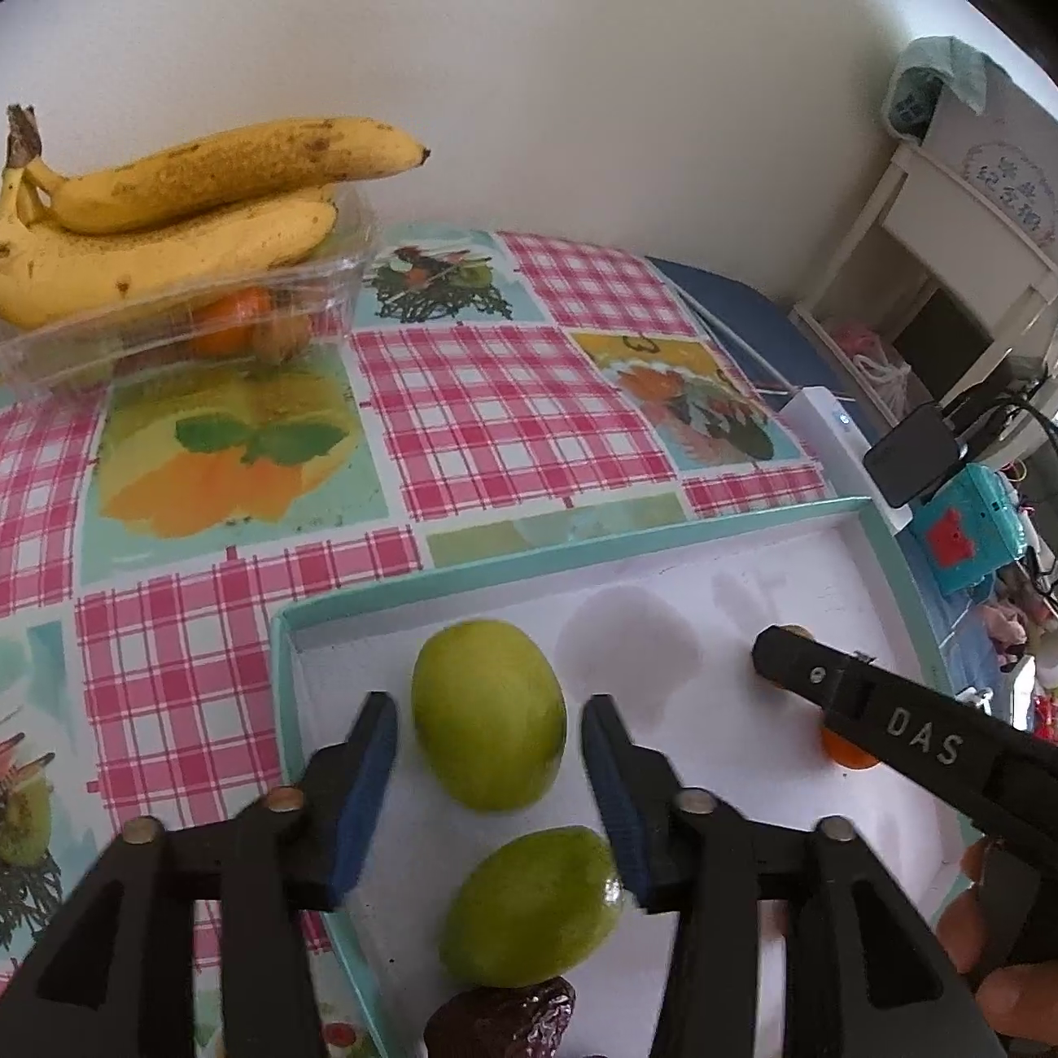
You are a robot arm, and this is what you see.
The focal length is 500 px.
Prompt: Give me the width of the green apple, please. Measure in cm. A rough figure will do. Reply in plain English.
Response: That'd be about 4 cm.

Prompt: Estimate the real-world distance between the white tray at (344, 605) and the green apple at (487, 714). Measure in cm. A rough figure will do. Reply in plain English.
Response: About 5 cm, straight-line.

